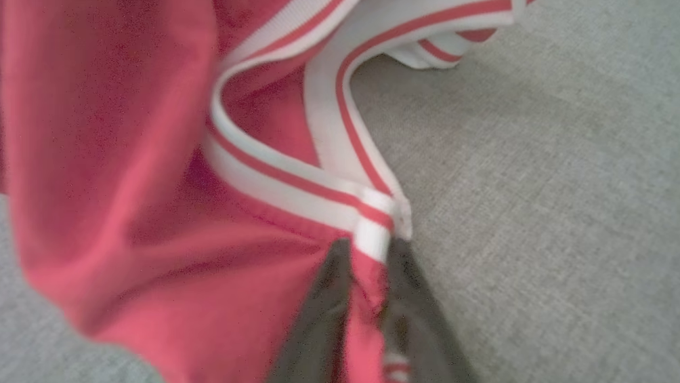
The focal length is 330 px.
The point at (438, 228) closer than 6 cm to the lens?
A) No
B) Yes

A

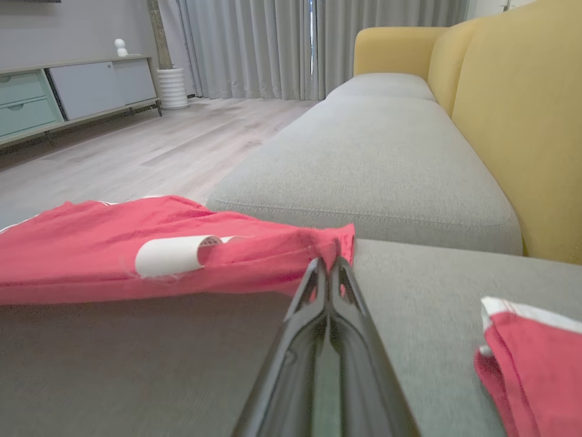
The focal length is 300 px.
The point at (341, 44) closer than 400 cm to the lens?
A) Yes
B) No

A

